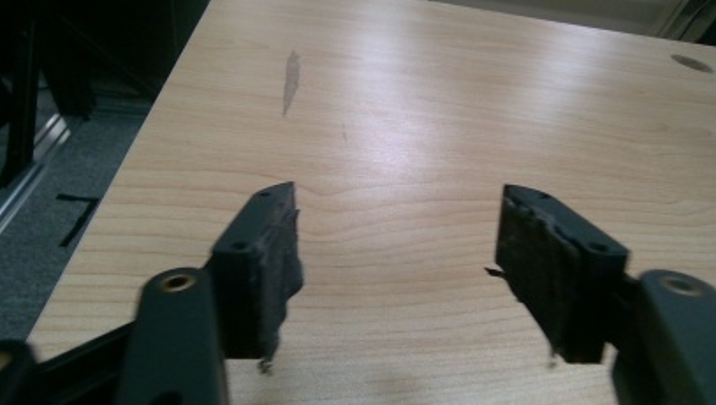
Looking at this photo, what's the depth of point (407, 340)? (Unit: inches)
5.3

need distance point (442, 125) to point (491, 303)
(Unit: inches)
5.1

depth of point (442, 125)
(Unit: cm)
24.6

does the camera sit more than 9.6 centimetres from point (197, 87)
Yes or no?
yes

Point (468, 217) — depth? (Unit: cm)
18.6

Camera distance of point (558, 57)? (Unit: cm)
38.8

